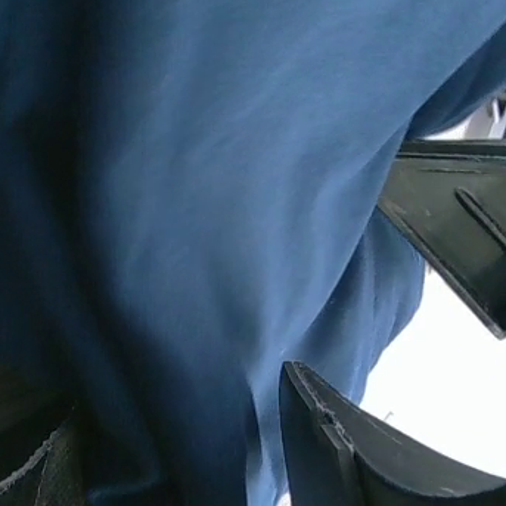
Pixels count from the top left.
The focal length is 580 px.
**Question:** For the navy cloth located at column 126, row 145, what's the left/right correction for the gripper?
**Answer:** Left 12 millimeters.

